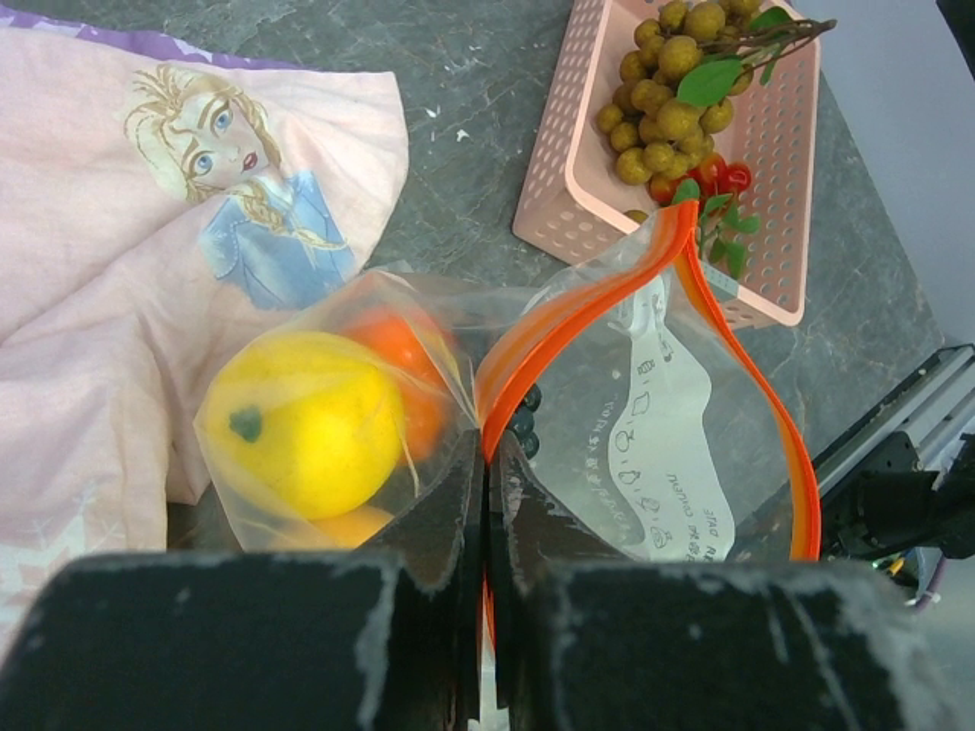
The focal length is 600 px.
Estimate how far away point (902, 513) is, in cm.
47.5
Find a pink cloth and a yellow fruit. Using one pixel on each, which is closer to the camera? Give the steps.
Pink cloth: pixel (188, 204), depth ≈ 30.8 cm
Yellow fruit: pixel (299, 422), depth ≈ 24.8 cm
Comparison: 24.8 < 30.8
Closer to the camera: yellow fruit
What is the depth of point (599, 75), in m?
0.49
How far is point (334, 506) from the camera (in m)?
0.26
